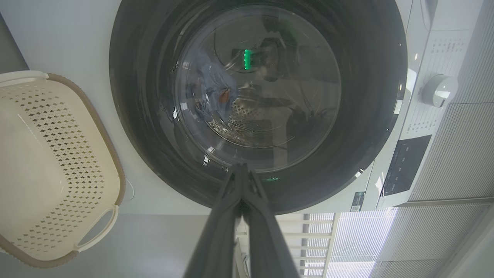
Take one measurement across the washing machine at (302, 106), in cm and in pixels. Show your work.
True size ≈ 58.7 cm
Edges: (115, 106), (445, 106)
Size in pixels = 445 - 115 = 330 px
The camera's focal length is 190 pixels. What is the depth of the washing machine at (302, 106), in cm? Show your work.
Distance from the camera = focal length * true size / size in pixels = 190 * 58.7 / 330 = 33.8 cm
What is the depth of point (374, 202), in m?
0.460
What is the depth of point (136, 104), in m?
0.333
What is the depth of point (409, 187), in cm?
43.5
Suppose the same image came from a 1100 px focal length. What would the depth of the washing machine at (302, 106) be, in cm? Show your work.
Distance from the camera = focal length * true size / size in pixels = 1100 * 58.7 / 330 = 195.7 cm
